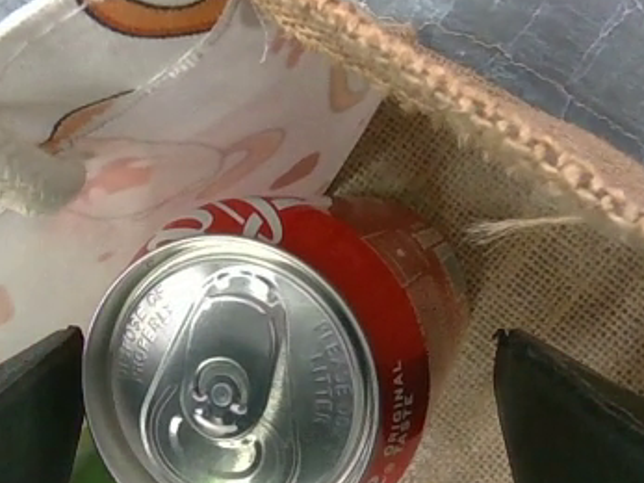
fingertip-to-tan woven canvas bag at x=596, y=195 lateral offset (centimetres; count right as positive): 3
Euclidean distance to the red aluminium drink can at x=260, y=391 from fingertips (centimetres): 3
